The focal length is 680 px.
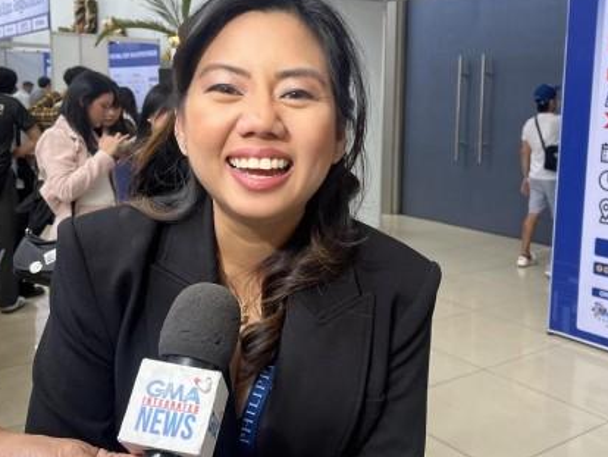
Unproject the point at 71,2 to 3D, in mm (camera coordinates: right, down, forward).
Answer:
(-3700, -3621, 11053)

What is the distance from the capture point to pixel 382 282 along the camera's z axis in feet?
3.53

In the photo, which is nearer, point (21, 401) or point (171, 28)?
point (21, 401)

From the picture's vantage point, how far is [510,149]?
22.0 feet

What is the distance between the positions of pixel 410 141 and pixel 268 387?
7.14 meters

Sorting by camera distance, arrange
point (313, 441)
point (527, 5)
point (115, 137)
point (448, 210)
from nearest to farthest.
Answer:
point (313, 441), point (115, 137), point (527, 5), point (448, 210)

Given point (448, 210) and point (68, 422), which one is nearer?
point (68, 422)

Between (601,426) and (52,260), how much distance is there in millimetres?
2325

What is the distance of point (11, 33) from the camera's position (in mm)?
9620

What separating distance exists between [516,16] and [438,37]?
1.04 meters

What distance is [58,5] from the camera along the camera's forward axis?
1168 centimetres

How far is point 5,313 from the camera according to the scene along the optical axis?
442cm

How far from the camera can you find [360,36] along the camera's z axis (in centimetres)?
651

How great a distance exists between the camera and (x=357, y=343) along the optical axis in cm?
103

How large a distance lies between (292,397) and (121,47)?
754 centimetres

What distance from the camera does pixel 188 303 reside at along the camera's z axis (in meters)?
0.78

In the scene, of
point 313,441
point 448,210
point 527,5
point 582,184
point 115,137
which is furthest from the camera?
point 448,210

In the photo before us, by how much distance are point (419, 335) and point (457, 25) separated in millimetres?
6558

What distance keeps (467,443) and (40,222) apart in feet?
6.90

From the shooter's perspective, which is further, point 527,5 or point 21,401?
point 527,5

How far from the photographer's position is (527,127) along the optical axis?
17.1 ft

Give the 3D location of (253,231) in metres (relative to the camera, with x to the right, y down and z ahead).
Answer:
(-0.08, 0.00, 1.10)

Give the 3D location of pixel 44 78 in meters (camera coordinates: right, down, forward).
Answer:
(-3.75, -2.19, 10.13)
